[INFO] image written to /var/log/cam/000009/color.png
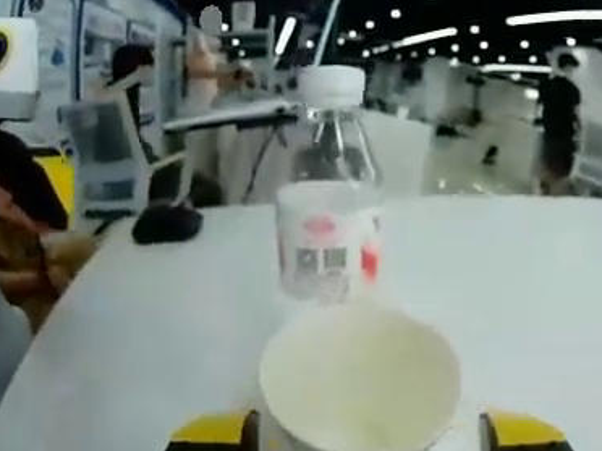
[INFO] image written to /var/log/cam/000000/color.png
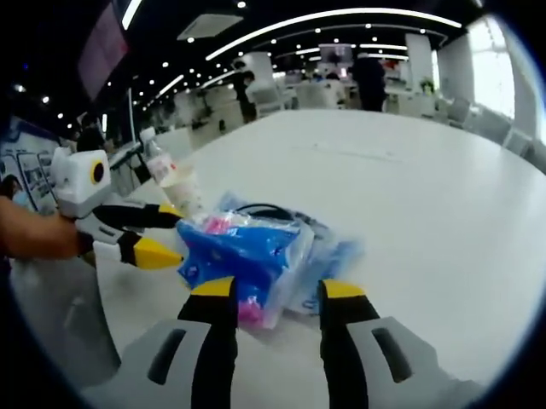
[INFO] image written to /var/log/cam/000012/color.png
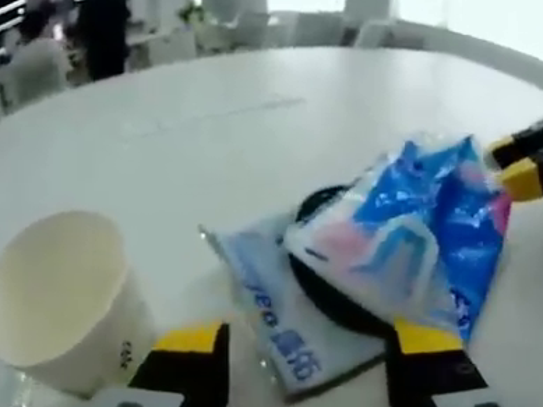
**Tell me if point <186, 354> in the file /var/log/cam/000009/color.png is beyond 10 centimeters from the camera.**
yes

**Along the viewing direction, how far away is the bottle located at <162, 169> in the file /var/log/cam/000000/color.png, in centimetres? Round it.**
Depth: 30 centimeters.

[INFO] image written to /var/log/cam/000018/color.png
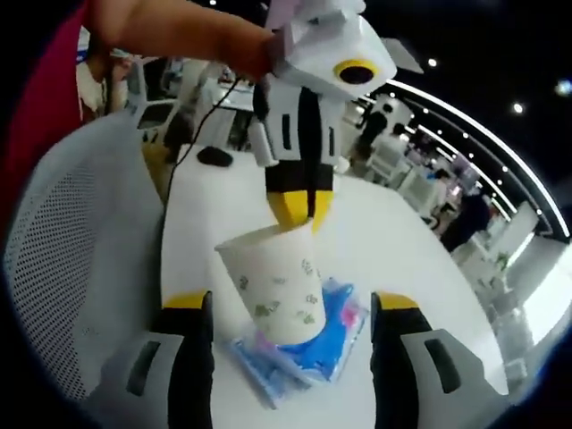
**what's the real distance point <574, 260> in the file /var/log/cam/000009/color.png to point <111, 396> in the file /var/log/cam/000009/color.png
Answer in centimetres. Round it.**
~50 centimeters

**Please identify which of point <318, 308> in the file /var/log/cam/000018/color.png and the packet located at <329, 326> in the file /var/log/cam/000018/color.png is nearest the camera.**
That's point <318, 308> in the file /var/log/cam/000018/color.png.

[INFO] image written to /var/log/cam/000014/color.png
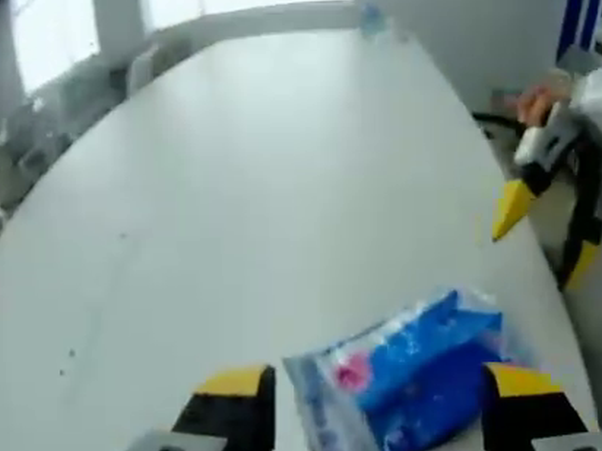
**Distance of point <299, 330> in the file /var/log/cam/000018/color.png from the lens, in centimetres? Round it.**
Roughly 11 centimeters from the viewpoint.

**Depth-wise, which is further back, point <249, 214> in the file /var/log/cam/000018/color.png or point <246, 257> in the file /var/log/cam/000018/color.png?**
The more distant is point <249, 214> in the file /var/log/cam/000018/color.png.

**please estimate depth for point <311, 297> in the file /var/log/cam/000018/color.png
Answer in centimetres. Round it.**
Depth: 11 centimeters.

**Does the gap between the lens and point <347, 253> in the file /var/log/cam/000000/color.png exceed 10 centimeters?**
yes

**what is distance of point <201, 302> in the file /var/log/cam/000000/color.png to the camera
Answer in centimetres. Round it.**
I'd say 8 centimeters.

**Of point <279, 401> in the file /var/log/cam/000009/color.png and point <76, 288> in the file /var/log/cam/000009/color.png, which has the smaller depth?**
That would be point <279, 401> in the file /var/log/cam/000009/color.png.

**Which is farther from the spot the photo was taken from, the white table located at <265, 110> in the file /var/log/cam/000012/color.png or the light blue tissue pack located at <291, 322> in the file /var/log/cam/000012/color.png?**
The white table is further away.

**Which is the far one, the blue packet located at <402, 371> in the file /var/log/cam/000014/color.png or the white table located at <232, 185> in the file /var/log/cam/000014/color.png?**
The white table, by depth.

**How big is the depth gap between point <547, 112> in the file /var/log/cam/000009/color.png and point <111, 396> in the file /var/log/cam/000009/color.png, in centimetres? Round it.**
Roughly 236 centimeters.

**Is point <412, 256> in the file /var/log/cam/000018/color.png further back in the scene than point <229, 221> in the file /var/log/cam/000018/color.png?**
yes

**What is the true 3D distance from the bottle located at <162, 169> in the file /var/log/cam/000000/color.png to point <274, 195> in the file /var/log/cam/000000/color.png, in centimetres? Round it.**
Roughly 23 centimeters.

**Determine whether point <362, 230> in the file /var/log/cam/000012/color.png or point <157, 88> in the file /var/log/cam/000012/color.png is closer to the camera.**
I'd say point <362, 230> in the file /var/log/cam/000012/color.png.

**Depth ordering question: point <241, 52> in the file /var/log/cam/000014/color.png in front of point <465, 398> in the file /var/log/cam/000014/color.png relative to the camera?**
no

